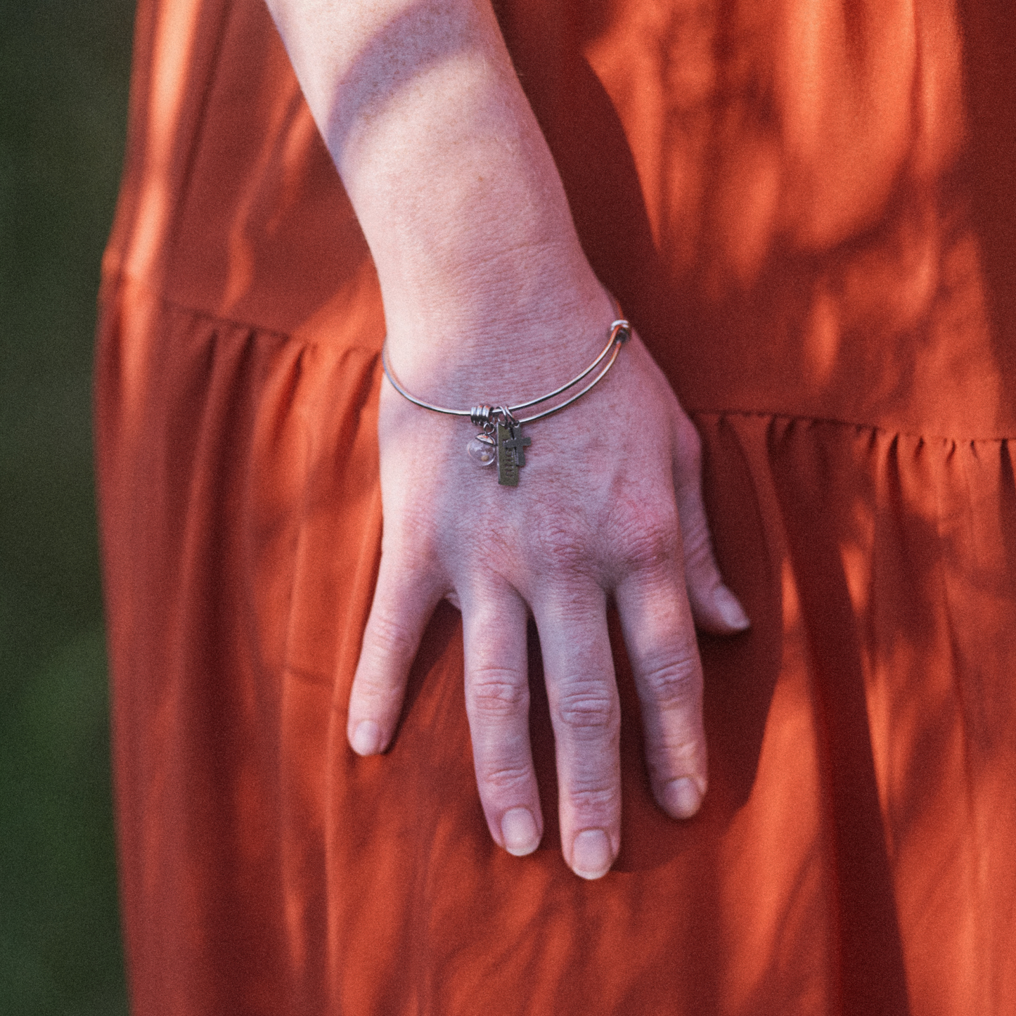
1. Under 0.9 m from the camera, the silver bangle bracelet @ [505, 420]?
yep
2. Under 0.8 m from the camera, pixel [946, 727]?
yep
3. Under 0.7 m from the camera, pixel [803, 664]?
yep
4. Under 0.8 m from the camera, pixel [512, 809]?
yep
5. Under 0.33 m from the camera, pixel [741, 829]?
nope
